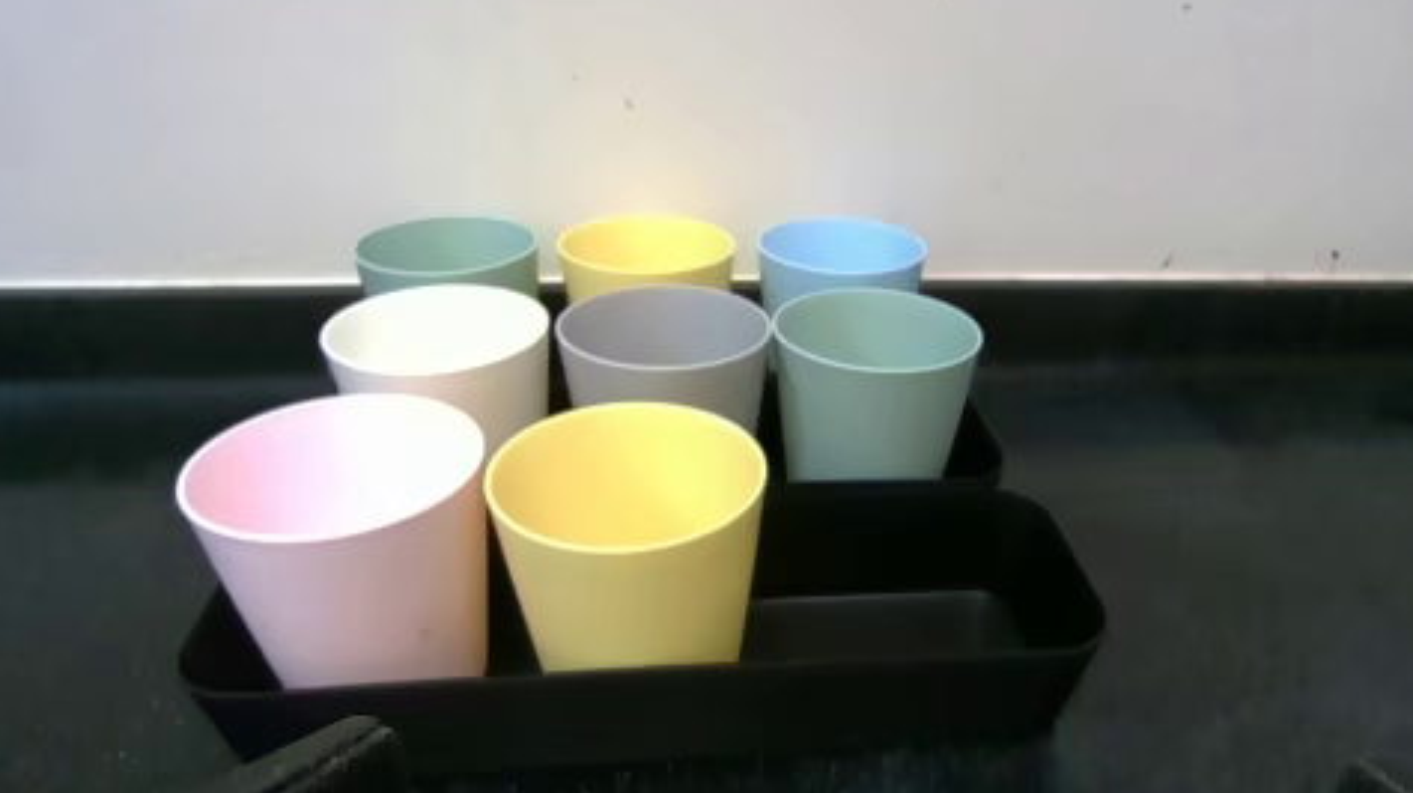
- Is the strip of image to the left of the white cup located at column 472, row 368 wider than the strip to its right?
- no
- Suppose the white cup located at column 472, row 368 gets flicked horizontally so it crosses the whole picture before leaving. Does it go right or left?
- right
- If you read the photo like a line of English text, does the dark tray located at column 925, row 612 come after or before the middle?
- after
